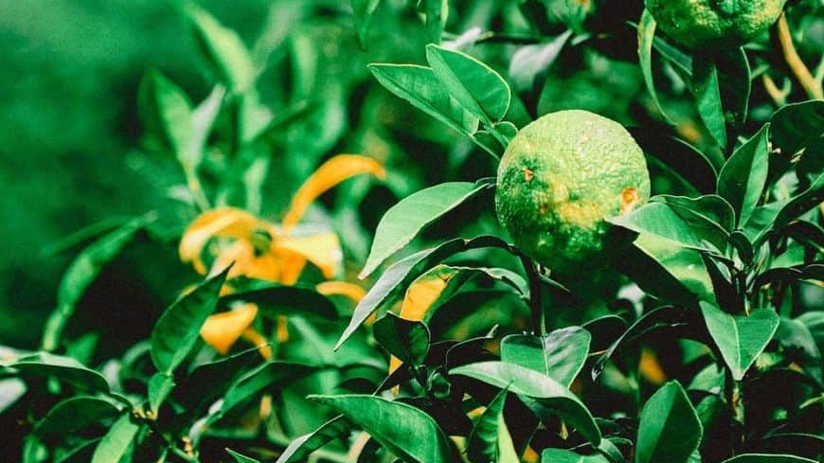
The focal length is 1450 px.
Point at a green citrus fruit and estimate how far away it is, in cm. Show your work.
Location: (569, 185)
Endpoints: (520, 246), (618, 123)
Apparent span = sqrt((618 - 520)**2 + (246 - 123)**2) = 157 px
True span ~ 6.1 cm
Depth = focal length * true span / apparent span = 1450 * 6.1 / 157 = 56.3 cm
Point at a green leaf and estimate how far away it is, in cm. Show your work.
Location: (534, 392)
Endpoints: (463, 365), (600, 433)
Apparent span = sqrt((600 - 463)**2 + (433 - 365)**2) = 153 px
True span ~ 5.6 cm
Depth = focal length * true span / apparent span = 1450 * 5.6 / 153 = 53.1 cm
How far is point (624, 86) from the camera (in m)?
0.897
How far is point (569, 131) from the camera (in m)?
0.569
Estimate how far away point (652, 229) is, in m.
0.541
